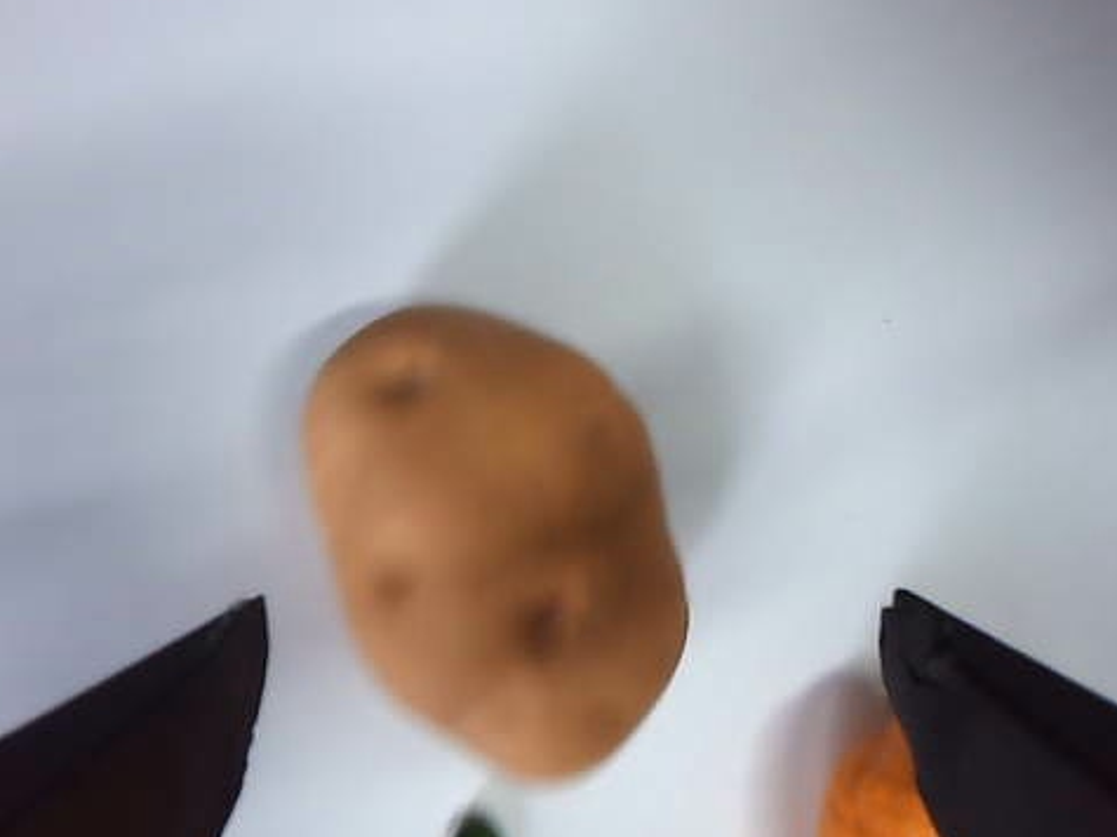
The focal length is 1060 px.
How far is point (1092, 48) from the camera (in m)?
0.305
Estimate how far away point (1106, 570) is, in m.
0.278
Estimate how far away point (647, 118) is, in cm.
27.6
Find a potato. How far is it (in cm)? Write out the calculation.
Position in the image: (485, 485)
Edge pixels: (434, 305), (567, 771)
Size in pixels = sqrt((567 - 434)^2 + (771 - 305)^2) = 485 px
Actual size: about 8.8 cm
Distance from the camera = focal length * actual size / size in pixels = 1060 * 8.8 / 485 = 19.2 cm
